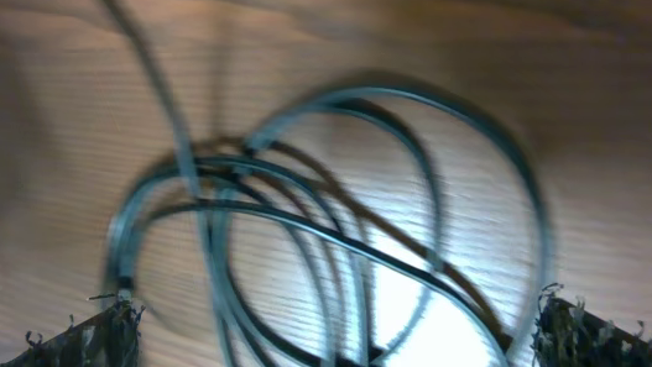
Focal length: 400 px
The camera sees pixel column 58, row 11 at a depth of 8.0 inches.
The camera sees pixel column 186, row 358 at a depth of 8.3 inches.
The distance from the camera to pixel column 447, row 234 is 6.0 inches.
